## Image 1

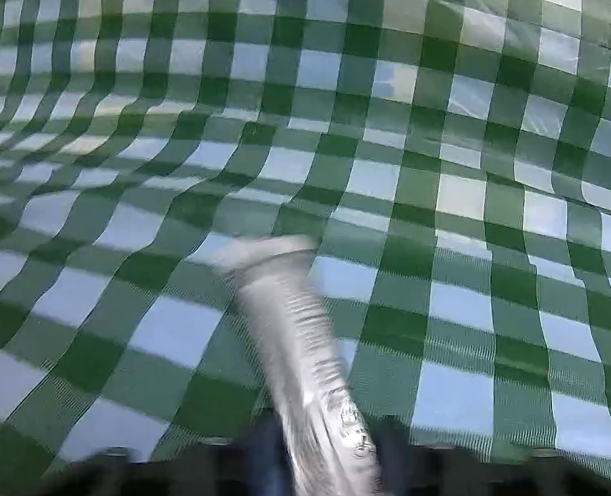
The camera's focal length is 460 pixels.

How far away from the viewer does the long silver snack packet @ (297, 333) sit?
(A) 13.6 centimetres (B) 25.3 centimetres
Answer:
A
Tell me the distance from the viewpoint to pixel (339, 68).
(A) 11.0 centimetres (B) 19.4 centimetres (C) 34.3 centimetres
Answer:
C
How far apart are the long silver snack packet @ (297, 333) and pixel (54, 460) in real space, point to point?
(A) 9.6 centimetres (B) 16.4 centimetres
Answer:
A
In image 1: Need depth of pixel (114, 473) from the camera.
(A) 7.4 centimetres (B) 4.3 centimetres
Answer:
A
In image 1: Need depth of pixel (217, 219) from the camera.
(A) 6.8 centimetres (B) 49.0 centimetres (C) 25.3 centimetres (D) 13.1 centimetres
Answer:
C
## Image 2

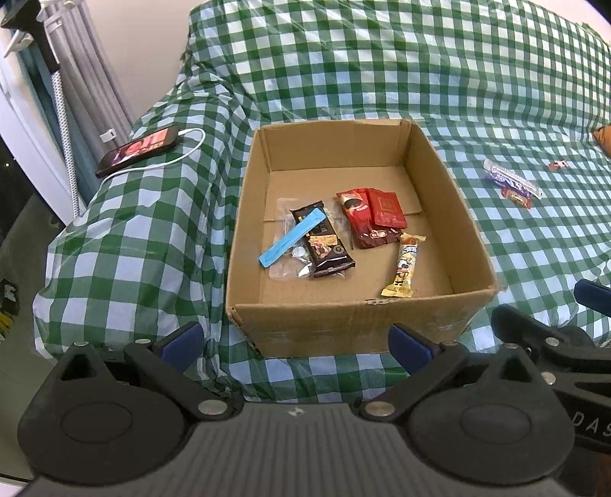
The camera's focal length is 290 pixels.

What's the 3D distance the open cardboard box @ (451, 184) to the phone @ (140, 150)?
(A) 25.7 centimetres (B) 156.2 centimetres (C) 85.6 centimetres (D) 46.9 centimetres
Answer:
D
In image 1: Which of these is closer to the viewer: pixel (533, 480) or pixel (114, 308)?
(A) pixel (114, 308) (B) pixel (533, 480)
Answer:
B
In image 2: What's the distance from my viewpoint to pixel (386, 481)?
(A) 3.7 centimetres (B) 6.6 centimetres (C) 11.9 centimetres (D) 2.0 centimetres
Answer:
A
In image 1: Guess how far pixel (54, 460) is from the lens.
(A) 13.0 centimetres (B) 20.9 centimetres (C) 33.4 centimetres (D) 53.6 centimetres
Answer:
A
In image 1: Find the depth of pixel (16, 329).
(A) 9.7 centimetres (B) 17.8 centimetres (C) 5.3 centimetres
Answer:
B
